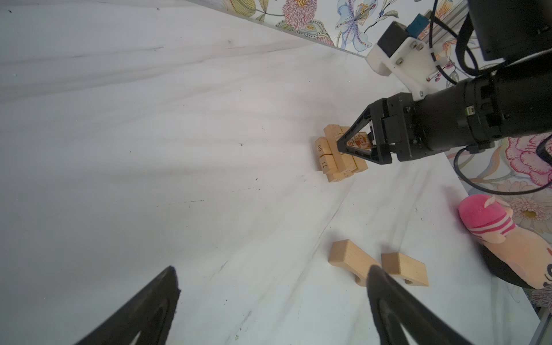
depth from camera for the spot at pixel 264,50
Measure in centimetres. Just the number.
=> 39.1
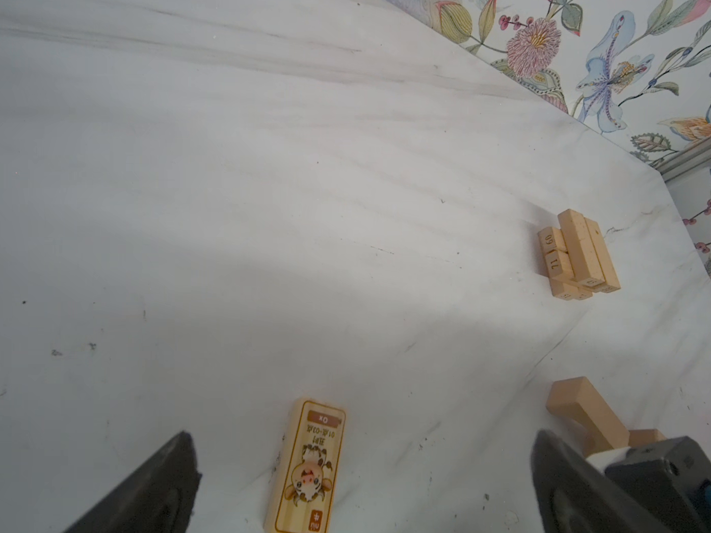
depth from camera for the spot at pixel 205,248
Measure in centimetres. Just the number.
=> 21.4
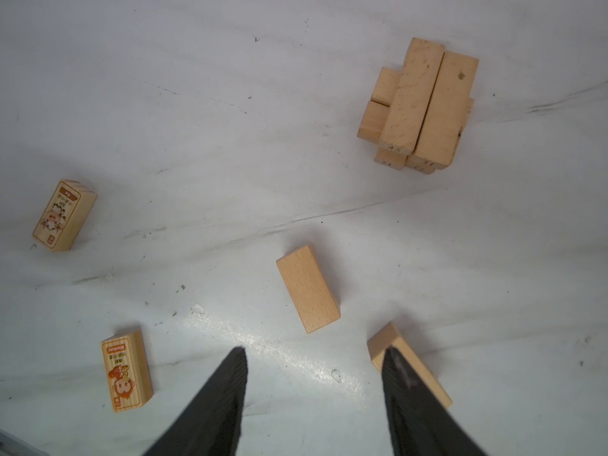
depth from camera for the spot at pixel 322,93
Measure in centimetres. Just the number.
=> 22.9
